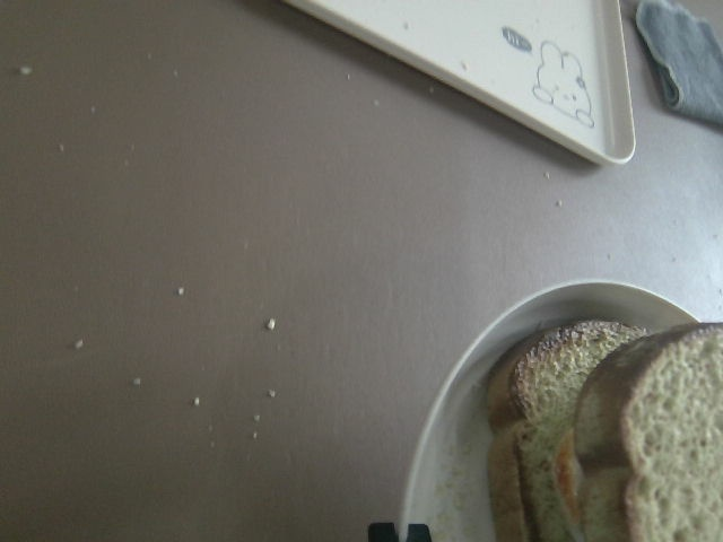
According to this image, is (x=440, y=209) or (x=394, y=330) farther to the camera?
(x=440, y=209)

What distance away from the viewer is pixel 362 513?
21.9cm

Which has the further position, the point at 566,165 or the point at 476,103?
the point at 566,165

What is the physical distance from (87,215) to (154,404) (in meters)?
0.080

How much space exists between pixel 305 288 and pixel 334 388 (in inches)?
1.86

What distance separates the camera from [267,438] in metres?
0.212

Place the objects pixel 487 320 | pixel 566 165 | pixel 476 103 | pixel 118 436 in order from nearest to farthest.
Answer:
1. pixel 118 436
2. pixel 487 320
3. pixel 476 103
4. pixel 566 165

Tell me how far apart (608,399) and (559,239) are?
0.210 m

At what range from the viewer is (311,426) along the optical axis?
0.222 m

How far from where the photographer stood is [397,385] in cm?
24.8

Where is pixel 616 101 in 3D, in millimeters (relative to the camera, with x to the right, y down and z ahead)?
(198, -135, 409)

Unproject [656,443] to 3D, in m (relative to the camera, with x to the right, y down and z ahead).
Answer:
(0.074, 0.043, 0.132)

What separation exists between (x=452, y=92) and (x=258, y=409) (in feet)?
0.754

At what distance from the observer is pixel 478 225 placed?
306mm

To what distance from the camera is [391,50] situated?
11.95 inches

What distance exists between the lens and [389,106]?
303mm

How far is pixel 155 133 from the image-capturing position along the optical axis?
23.2 cm

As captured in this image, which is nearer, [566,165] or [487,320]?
[487,320]

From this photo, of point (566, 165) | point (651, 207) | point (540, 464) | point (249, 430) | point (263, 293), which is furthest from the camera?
point (651, 207)

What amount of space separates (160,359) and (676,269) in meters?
0.360

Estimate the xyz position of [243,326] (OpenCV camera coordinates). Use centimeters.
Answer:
(-5.0, 2.2, 22.3)

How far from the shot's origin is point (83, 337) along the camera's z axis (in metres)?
0.194

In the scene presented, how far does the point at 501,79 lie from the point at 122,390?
0.300 m
